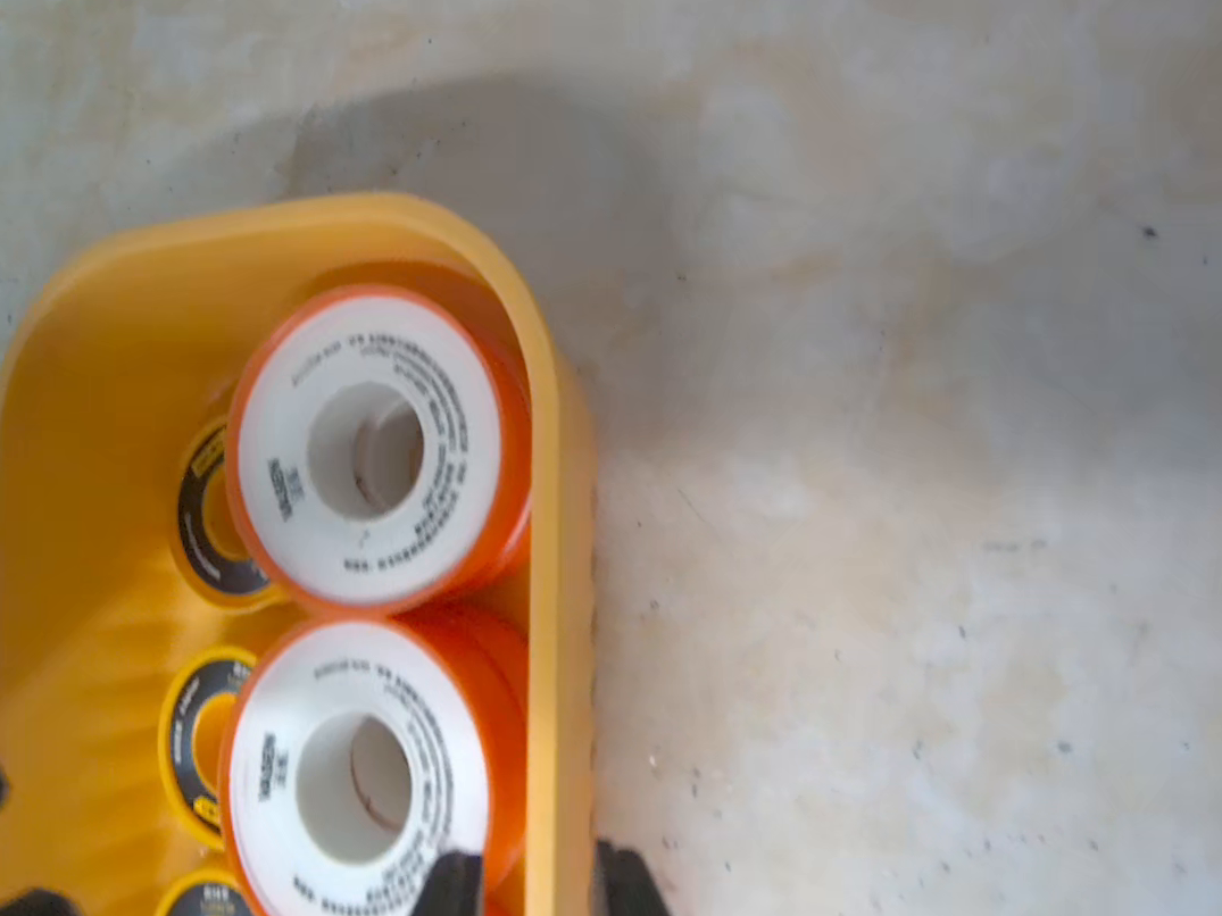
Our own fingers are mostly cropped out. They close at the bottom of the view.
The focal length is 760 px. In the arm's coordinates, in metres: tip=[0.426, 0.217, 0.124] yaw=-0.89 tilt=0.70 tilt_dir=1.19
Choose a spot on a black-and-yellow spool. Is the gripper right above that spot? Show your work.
Black-and-yellow spool: at (218, 568)
Spot straight below the gripper: (673, 729)
Offset right in the picture ≈ -0.131 m
Offset up in the picture ≈ 0.038 m
Picture right, in the arm's axes = (cos(yaw), sin(yaw)) = (cos(-0.89), sin(-0.89)) = (0.629, -0.777)
Picture up, in the arm's axes = (-sin(yaw), cos(yaw)) = (0.777, 0.629)
Move = offset right × picture right + offset up × picture up = -0.131 × (0.629, -0.777) + 0.038 × (0.777, 0.629) = (-0.053, 0.126) m
Goal = tip + move = (0.426, 0.217) + (-0.053, 0.126) = (0.373, 0.343) m
Length of the move = √((-0.053)² + 0.126²) = 0.137 m
Lined up (within 0.02 m)? 0.137 ≥ 0.02, so no
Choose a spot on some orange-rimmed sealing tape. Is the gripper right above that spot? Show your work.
Orange-rimmed sealing tape: at (377, 411)
Spot straight below the gripper: (673, 729)
Offset right in the picture ≈ -0.063 m
Offset up in the picture ≈ 0.074 m
Picture right, in the arm's axes = (cos(yaw), sin(yaw)) = (cos(-0.89), sin(-0.89)) = (0.629, -0.777)
Picture up, in the arm's axes = (-sin(yaw), cos(yaw)) = (0.777, 0.629)
Move = offset right × picture right + offset up × picture up = -0.063 × (0.629, -0.777) + 0.074 × (0.777, 0.629) = (0.018, 0.095) m
Goal = tip + move = (0.426, 0.217) + (0.018, 0.095) = (0.444, 0.312) m
Length of the move = √(0.018² + 0.095²) = 0.097 m
Lined up (within 0.02 m)? 0.097 ≥ 0.02, so no
